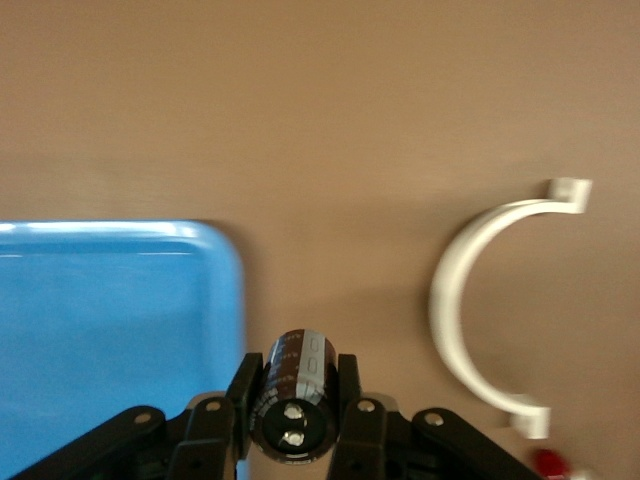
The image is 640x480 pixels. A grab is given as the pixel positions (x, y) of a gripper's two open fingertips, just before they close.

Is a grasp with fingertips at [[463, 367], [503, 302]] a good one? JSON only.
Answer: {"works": false, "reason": "too_narrow"}

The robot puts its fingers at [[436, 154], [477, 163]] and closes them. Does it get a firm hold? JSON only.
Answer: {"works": false, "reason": "misses"}

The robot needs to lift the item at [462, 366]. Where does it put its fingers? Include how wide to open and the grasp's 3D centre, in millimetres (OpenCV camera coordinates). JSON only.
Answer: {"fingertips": [[419, 298], [460, 301]], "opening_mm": 33, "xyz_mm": [89, 42, 294]}

